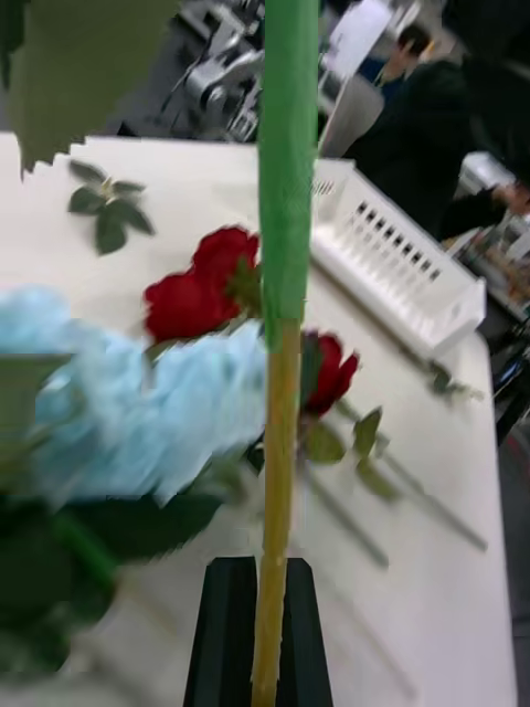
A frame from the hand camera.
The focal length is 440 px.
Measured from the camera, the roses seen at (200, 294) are 372 millimetres away.
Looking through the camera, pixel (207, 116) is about 2037 millimetres away.
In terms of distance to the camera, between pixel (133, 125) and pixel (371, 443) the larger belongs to pixel (133, 125).
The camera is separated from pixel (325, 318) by 615 millimetres.
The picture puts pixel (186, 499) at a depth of 226 millimetres.
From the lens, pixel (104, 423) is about 207 millimetres away.
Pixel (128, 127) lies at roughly 2275 millimetres from the camera.
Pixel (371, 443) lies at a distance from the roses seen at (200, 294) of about 230 millimetres.
